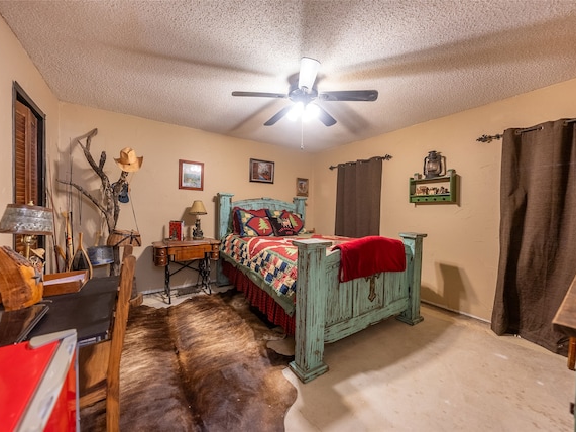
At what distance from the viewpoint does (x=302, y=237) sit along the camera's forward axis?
10.7 ft

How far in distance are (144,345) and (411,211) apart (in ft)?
10.7

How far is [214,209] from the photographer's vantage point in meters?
3.47

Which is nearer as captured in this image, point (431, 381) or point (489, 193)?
point (431, 381)

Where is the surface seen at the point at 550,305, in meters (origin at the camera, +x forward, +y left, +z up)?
(2.14, -2.20, -0.75)

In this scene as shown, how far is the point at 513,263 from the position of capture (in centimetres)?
233

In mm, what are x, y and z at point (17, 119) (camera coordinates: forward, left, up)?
(1534, 1871, 666)

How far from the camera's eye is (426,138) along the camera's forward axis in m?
3.02

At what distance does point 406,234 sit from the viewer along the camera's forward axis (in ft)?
7.95

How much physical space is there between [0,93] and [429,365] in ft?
10.8

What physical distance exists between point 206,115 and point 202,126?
1.37 feet

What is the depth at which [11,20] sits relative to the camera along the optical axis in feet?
4.35

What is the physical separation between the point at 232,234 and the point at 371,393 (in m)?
2.34

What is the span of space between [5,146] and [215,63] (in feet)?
4.72

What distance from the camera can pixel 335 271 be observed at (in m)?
1.79

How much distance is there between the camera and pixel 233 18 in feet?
4.56

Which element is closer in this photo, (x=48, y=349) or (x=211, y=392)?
(x=48, y=349)

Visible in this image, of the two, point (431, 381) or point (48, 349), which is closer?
point (48, 349)

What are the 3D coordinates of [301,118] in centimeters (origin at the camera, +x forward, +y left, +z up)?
(288, -14, 118)

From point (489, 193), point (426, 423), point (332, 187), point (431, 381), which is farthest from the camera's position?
point (332, 187)

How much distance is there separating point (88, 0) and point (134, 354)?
2311 millimetres

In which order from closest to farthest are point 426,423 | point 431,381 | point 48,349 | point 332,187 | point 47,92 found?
point 48,349, point 426,423, point 431,381, point 47,92, point 332,187

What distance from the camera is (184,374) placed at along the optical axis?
63.8 inches
